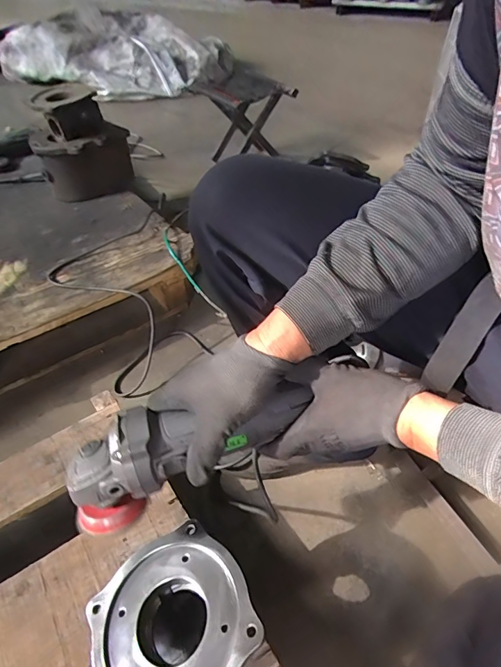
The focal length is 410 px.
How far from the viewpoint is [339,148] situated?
1508 millimetres

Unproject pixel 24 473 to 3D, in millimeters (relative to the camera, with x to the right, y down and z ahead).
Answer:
(-326, 202, 598)

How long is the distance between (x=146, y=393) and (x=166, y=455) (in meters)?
0.465

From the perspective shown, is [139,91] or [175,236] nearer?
[175,236]

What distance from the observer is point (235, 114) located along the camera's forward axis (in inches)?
47.81

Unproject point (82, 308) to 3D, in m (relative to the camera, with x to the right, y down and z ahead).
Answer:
(-0.329, -0.048, 0.812)

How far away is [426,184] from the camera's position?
13.70 inches

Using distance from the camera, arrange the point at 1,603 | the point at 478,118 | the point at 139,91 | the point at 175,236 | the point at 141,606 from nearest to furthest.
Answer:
the point at 478,118 → the point at 141,606 → the point at 1,603 → the point at 175,236 → the point at 139,91

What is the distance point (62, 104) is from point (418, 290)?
971 mm

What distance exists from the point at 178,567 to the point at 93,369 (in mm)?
519

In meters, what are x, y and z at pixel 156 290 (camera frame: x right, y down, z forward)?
(-0.208, -0.096, 0.916)

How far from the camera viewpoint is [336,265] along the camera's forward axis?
0.371 meters

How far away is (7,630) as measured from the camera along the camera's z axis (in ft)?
1.515

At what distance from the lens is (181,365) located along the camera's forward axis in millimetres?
880

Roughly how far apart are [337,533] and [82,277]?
686mm

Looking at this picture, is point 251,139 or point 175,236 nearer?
point 175,236

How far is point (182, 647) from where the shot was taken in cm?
46.3

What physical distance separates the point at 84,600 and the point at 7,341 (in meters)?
0.469

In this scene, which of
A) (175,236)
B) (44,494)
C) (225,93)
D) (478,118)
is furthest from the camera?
(225,93)

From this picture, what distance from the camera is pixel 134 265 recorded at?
2.927ft

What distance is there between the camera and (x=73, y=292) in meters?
0.835

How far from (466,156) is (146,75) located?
1718mm

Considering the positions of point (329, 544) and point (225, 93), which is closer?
point (329, 544)
